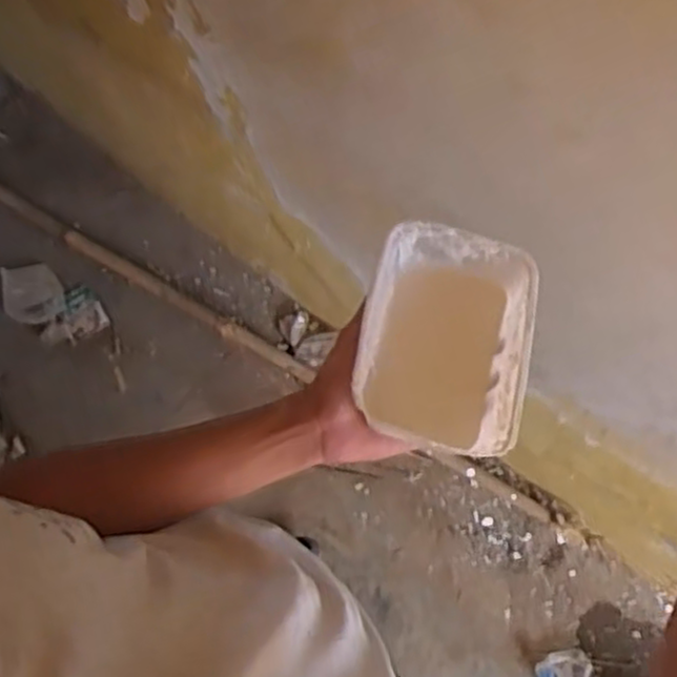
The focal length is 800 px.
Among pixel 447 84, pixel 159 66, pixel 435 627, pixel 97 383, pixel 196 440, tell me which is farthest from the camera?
pixel 97 383

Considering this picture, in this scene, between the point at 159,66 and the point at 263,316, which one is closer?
the point at 159,66

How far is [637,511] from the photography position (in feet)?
3.860

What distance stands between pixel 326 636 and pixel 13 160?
1.727m

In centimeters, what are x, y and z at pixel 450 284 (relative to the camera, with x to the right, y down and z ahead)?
(12.9, -6.3, 91.9)

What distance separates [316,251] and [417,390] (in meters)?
0.430

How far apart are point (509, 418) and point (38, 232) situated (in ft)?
4.806

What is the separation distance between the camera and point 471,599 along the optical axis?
61.07 inches

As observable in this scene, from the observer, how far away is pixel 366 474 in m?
1.619

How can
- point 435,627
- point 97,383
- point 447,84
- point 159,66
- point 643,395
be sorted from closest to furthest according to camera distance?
1. point 447,84
2. point 643,395
3. point 159,66
4. point 435,627
5. point 97,383

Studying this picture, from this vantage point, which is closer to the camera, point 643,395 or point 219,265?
point 643,395

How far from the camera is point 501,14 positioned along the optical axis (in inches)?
21.87

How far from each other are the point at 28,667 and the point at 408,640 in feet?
4.507

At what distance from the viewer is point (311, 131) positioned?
97.9 centimetres

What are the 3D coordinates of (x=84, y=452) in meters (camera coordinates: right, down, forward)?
(-0.178, 0.080, 0.565)

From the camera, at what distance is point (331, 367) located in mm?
587

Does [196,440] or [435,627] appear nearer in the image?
[196,440]

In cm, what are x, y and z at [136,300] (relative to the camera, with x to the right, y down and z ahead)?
(-42.4, -8.0, 168.2)

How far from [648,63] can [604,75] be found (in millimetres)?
37

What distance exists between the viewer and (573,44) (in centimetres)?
54.0

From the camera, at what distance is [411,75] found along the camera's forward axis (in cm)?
70.3

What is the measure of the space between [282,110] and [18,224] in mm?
1012

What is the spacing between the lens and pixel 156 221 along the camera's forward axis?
1846mm
